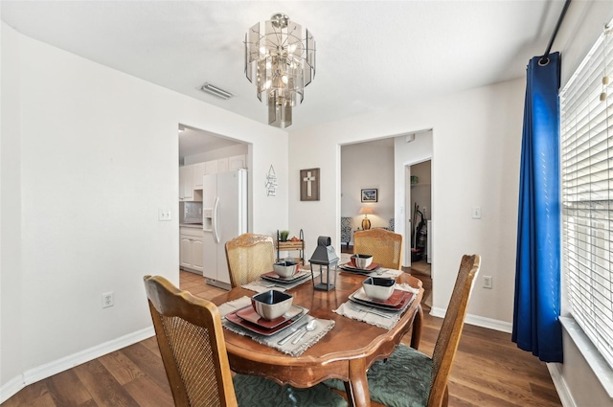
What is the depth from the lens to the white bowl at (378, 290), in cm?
125.0
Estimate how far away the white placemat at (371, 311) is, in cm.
114.5
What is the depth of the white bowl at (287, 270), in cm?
164.9
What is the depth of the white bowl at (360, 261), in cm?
183.3
